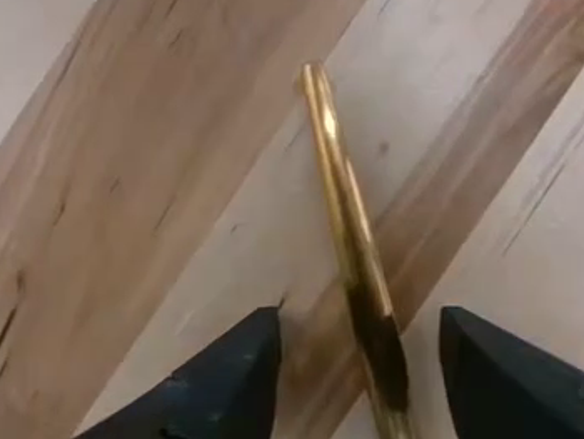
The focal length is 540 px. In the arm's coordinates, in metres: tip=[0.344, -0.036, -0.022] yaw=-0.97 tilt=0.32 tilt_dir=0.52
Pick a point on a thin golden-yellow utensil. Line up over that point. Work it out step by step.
Thin golden-yellow utensil: pixel (374, 326)
Where the gripper would land: (363, 333)
Gap right in the picture ≈ 0.001 m
Gap up in the picture ≈ 0.003 m
Picture right, in the arm's axes = (cos(yaw), sin(yaw)) = (cos(-0.97), sin(-0.97)) = (0.565, -0.825)
Picture up, in the arm's axes = (-sin(yaw), cos(yaw)) = (0.825, 0.565)
Move = gap right × picture right + gap up × picture up = 0.001 × (0.565, -0.825) + 0.003 × (0.825, 0.565) = (0.003, 0.001) m
Target = tip + move = (0.344, -0.036) + (0.003, 0.001) = (0.347, -0.035) m
Length of the move = √(0.003² + 0.001²) = 0.003 m
Lined up to begin with (within 0.02 m)? 0.003 < 0.02, so yes
